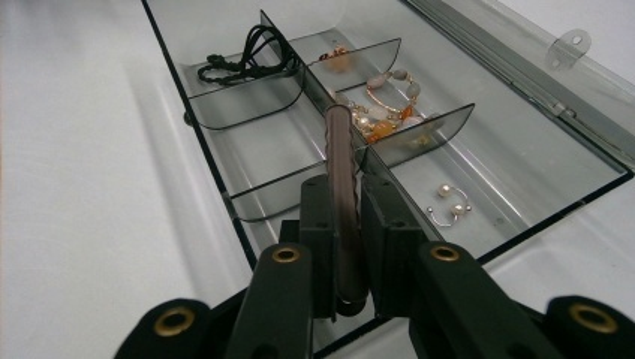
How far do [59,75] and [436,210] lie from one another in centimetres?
22.6

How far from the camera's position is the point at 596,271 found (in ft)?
0.437

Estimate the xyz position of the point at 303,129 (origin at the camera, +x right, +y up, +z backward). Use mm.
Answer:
(-7, 26, -171)

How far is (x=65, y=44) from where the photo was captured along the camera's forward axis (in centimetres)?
21.0

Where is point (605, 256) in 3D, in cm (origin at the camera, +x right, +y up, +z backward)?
(12.2, -3.3, -13.7)

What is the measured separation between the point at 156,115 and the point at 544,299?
20.0 centimetres

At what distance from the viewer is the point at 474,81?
7.91 inches

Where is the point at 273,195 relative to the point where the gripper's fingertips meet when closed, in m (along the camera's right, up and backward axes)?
(-0.026, 0.000, -0.014)

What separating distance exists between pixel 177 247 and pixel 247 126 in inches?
2.79

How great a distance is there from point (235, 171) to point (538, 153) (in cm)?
15.5

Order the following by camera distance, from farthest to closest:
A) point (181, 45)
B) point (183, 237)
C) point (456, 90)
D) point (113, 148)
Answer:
point (181, 45) > point (456, 90) > point (113, 148) > point (183, 237)

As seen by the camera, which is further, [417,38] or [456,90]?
[417,38]

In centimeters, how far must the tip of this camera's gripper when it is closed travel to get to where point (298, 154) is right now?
5.6

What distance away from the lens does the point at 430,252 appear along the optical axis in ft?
0.214

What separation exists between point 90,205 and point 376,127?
13.5cm

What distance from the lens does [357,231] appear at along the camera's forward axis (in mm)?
91

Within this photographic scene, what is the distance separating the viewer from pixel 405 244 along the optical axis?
0.069m

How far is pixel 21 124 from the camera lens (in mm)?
169

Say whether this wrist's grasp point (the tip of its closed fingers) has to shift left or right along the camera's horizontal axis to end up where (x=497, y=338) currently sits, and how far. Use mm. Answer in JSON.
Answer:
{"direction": "right", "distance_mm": 16}

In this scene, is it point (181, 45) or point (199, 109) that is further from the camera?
point (181, 45)

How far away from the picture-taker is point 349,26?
23.2 centimetres

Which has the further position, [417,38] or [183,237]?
[417,38]

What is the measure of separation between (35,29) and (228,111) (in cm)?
16.9

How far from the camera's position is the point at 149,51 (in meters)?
0.209

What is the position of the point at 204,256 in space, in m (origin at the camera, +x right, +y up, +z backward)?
(-0.046, -0.031, -0.132)

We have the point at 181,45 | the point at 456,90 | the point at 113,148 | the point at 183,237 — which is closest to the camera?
the point at 183,237

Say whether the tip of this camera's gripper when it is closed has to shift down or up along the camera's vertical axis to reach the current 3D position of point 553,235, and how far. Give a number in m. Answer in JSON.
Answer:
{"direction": "down", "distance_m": 0.018}
